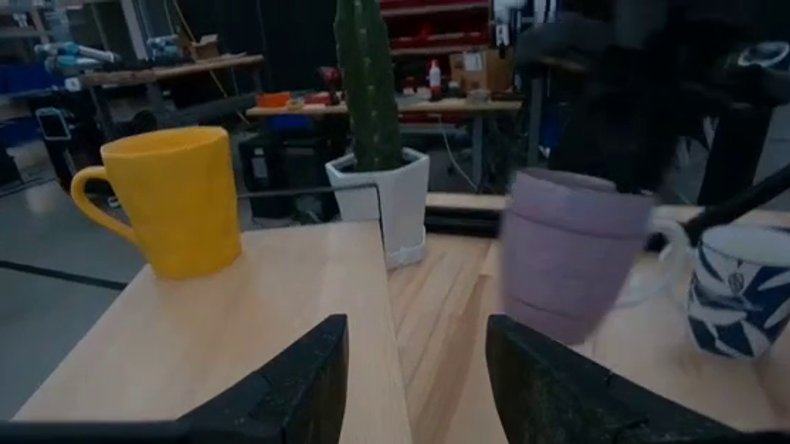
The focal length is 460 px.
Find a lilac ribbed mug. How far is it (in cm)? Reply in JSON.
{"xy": [576, 229], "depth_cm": 27.8}
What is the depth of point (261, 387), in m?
0.070
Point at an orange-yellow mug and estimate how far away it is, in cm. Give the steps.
Position in the image: (168, 168)
Edge pixels: (86, 215), (236, 196)
Span in pixels = sqrt((236 - 86)**2 + (215 - 196)**2) = 151 px
Actual span ~ 10.9 cm
Distance from the camera = focal length * actual span / span in pixels = 460 * 10.9 / 151 = 33.2 cm
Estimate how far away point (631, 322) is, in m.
0.492
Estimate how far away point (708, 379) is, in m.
0.410
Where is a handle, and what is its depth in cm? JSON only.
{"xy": [94, 172], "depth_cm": 32.1}
